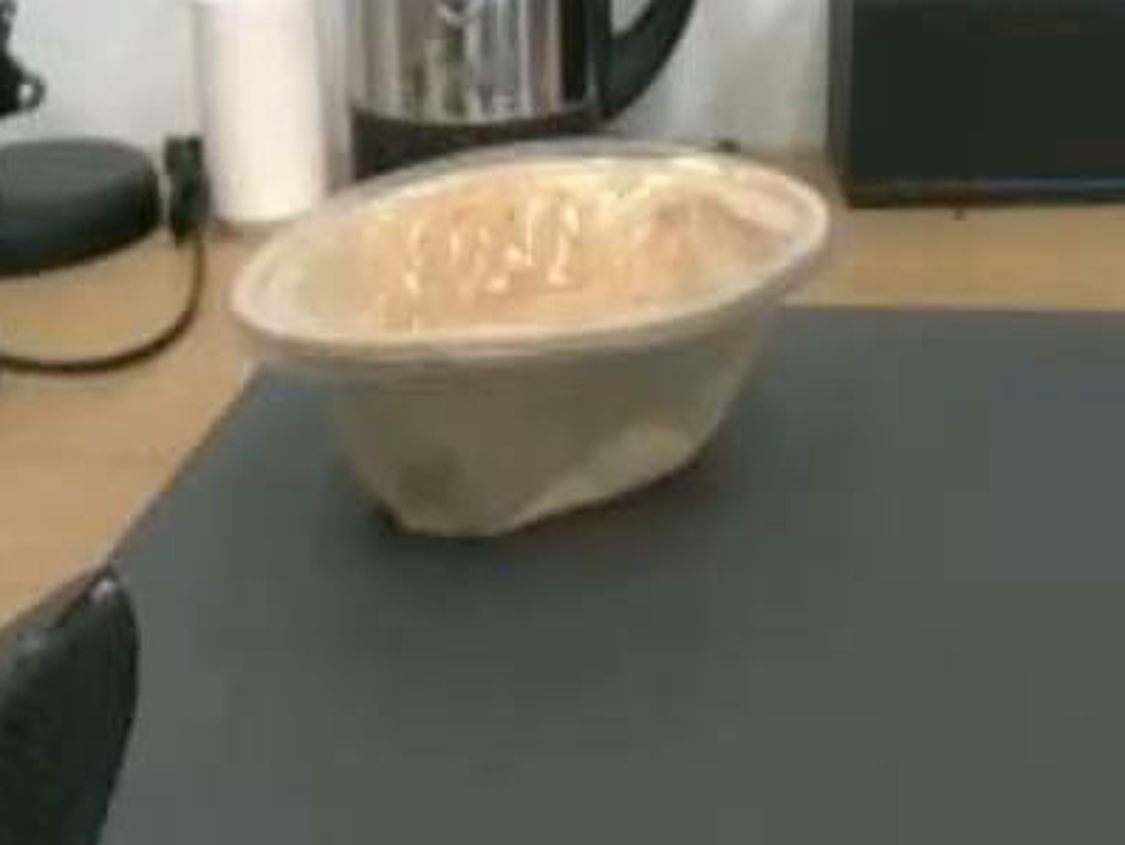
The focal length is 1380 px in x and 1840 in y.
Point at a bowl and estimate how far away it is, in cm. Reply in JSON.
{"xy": [597, 343], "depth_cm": 38.0}
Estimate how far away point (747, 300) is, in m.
0.40
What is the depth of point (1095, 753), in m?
0.33
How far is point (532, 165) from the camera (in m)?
0.52
